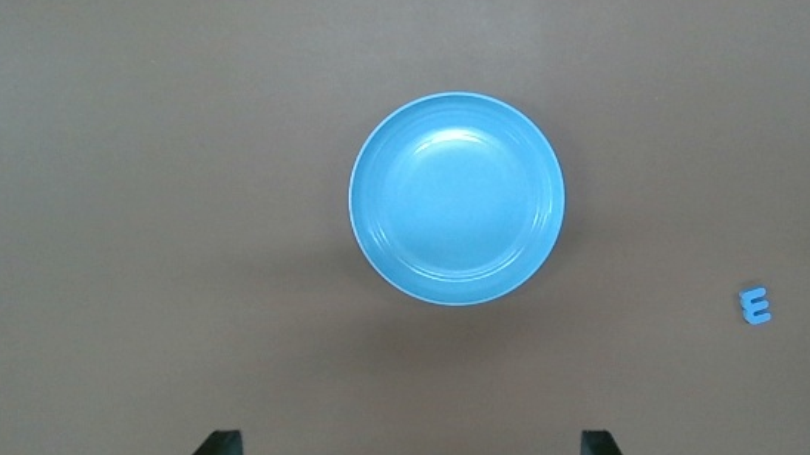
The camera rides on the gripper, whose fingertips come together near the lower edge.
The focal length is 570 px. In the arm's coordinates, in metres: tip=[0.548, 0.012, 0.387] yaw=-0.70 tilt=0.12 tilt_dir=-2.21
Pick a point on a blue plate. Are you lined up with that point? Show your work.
Blue plate: pixel (455, 183)
Going straight down, the gripper lands at: (435, 207)
Offset right in the picture ≈ 0.020 m
Offset up in the picture ≈ 0.022 m
Picture right, in the arm's axes = (cos(yaw), sin(yaw)) = (cos(-0.70), sin(-0.70)) = (0.765, -0.644)
Picture up, in the arm's axes = (-sin(yaw), cos(yaw)) = (0.644, 0.765)
Move = offset right * picture right + offset up * picture up = 0.020 * (0.765, -0.644) + 0.022 * (0.644, 0.765) = (0.029, 0.004) m
Goal = tip + move = (0.548, 0.012) + (0.029, 0.004) = (0.577, 0.016) m
Length of the move = sqrt(0.029^2 + 0.004^2) = 0.029 m
Lined up (within 0.02 m)? 0.029 >= 0.02, so no
